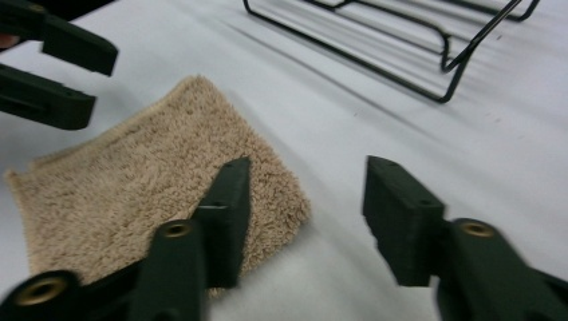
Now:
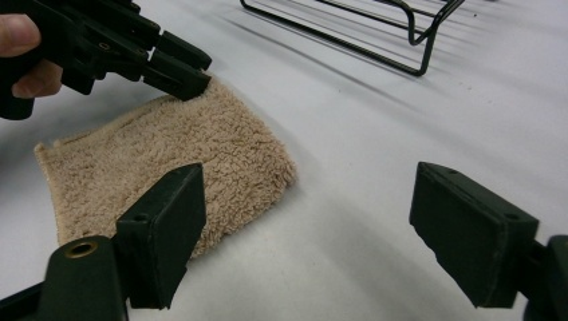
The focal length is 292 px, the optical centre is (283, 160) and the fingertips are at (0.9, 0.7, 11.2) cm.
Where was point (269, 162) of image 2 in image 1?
[281, 199]
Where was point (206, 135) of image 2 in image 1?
[206, 160]
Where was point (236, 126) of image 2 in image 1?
[241, 153]
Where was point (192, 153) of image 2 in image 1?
[190, 181]
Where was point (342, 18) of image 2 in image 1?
[360, 33]
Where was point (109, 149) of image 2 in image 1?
[92, 172]
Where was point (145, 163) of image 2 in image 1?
[136, 192]
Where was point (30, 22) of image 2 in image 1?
out of view
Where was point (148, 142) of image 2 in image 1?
[139, 166]
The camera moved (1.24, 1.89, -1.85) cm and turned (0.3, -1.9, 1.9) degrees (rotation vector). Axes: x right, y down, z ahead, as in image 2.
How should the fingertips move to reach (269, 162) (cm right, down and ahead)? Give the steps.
Same point in image 1: (281, 199)
Lens distortion: small
Without the rotation = (281, 199) rotated by (-0.3, 1.9, -1.9) degrees = (292, 200)
Parallax in y = 200 - 162 = 38 px
Pixels from centre = 200 - 160 = 40 px
Depth = (focal length × move down - pixels from centre × move ahead) / parallax = (292 × 1.89 - 40 × (-1.85)) / 38 = (551.88 - (-74)) / 38 = 625.88 / 38 = 16.5 cm
Right of the camera = (x - centre x) × depth / focal length = (269 - 283) × 16.5 / 292 = -0.8 cm
Down from the camera = (y - centre y) × depth / focal length = (162 - 160) × 16.5 / 292 = 0.1 cm
From the fingertips = (right, down, depth) - fingertips = (-0.8, 0.1, 16.5) - (0.9, 0.7, 11.2) = (-1.7, -0.6, 5.3) cm
Between the fingers? no
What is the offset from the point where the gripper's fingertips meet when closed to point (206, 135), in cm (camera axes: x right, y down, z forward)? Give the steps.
Same point in image 1: (206, 160)
Lens distortion: small
Without the rotation = (206, 160) rotated by (-0.3, 1.9, -1.9) degrees = (216, 164)
Parallax in y = 164 - 135 = 29 px
Pixels from centre = 164 - 160 = 4 px
Depth = (focal length × move down - pixels from centre × move ahead) / parallax = (292 × 1.89 - 4 × (-1.85)) / 29 = (551.88 - (-7.4)) / 29 = 559.28 / 29 = 19.3 cm
Right of the camera = (x - centre x) × depth / focal length = (206 - 283) × 19.3 / 292 = -5.1 cm
Down from the camera = (y - centre y) × depth / focal length = (135 - 160) × 19.3 / 292 = -1.7 cm
From the fingertips = (right, down, depth) - fingertips = (-5.1, -1.7, 19.3) - (0.9, 0.7, 11.2) = (-6.0, -2.4, 8.1) cm
Between the fingers? no
